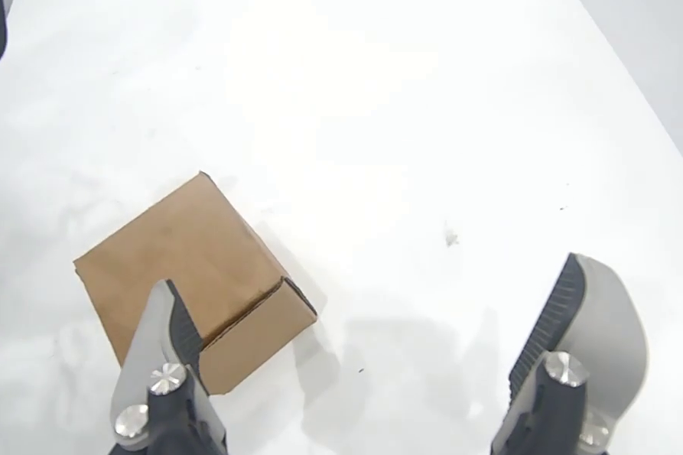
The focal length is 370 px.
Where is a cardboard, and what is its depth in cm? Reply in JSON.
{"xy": [243, 304], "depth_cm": 16.0}
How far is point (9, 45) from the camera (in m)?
0.368
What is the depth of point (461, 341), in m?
0.226
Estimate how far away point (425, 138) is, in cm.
28.0
